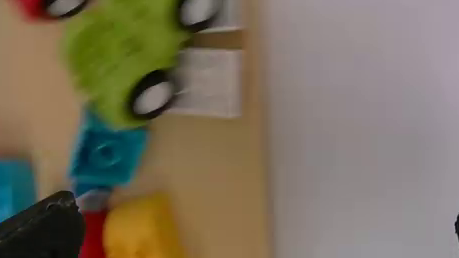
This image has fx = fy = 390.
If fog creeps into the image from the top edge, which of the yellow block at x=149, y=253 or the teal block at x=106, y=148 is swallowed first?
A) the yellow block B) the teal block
B
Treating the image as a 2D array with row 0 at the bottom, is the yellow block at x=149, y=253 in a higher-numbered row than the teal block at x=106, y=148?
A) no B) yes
A
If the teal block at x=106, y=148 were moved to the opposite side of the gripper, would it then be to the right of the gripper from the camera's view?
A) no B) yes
B
